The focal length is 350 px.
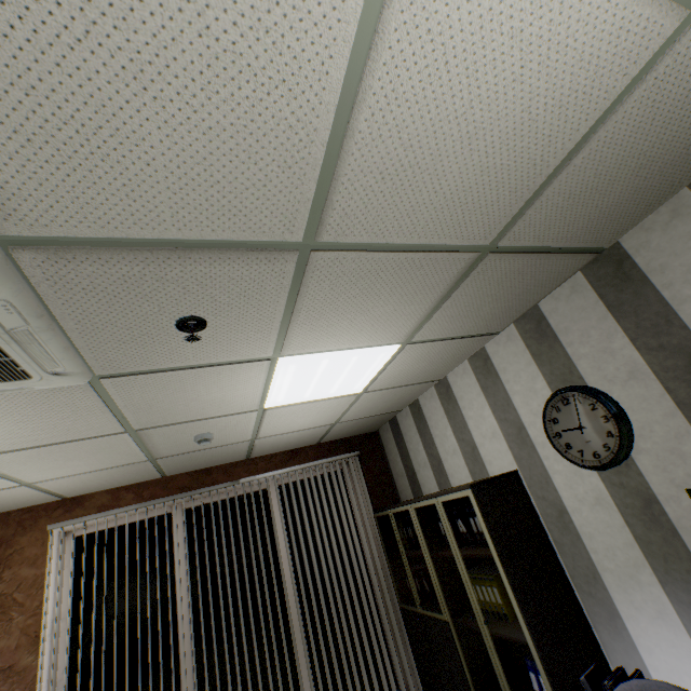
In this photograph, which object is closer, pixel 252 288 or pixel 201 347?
pixel 252 288

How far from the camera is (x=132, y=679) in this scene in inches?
139

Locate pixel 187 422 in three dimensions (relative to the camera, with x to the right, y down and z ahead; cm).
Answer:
(-131, 64, 287)

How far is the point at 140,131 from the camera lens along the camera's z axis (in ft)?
2.96

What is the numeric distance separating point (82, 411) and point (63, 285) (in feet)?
4.20

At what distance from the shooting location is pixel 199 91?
2.82 ft

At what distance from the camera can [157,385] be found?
2156 millimetres

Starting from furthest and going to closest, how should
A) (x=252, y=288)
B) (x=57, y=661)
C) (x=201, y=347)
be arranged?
(x=57, y=661), (x=201, y=347), (x=252, y=288)

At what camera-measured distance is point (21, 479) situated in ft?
9.91

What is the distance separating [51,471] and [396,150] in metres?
3.72

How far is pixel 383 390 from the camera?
360 centimetres

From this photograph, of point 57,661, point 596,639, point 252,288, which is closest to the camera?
point 252,288

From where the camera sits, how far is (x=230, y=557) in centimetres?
428

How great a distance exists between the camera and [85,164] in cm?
94

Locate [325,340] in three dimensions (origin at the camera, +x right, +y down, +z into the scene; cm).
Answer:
(-13, -3, 224)

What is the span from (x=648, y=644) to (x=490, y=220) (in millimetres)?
2858

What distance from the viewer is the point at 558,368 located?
2.59 m

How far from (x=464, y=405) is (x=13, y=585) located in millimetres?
4921

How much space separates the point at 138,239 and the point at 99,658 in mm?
4633

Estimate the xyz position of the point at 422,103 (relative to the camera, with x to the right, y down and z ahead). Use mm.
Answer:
(232, -730, 1040)

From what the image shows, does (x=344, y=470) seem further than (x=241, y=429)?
Yes

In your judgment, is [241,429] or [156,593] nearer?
[241,429]

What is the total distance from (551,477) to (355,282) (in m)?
2.30
